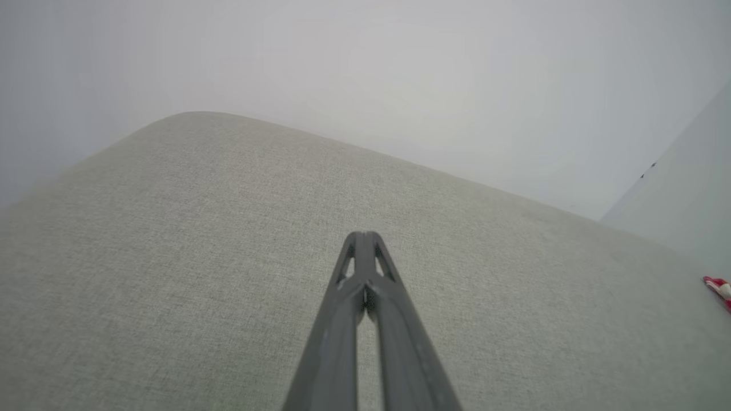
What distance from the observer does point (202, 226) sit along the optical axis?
0.243 metres

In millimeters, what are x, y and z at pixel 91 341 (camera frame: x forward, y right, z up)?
(157, -160, -86)

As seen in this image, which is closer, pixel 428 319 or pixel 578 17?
pixel 428 319

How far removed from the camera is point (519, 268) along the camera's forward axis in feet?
0.996

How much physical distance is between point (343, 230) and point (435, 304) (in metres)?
0.108

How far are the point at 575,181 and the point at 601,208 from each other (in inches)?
5.70

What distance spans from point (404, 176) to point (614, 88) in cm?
53.9

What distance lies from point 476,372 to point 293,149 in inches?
13.24

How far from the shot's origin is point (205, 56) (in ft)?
1.869

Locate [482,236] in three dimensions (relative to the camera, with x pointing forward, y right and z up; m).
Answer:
(0.335, 0.142, -0.049)

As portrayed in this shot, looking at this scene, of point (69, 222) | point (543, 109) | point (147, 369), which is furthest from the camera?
point (543, 109)

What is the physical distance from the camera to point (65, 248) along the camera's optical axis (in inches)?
7.84

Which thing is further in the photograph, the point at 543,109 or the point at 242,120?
the point at 543,109

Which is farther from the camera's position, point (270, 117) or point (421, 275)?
point (270, 117)

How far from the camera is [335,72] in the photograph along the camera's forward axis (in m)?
0.577

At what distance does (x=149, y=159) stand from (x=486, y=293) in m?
0.388

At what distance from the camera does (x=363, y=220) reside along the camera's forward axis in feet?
0.986

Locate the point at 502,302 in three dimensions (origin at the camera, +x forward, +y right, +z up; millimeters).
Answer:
(259, 129, -100)

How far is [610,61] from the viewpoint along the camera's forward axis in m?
0.546

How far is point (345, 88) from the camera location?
23.36 inches

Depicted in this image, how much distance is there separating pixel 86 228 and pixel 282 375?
0.651 ft

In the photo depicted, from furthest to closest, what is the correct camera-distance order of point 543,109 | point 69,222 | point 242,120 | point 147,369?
point 543,109 → point 242,120 → point 69,222 → point 147,369

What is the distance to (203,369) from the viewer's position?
0.534 ft
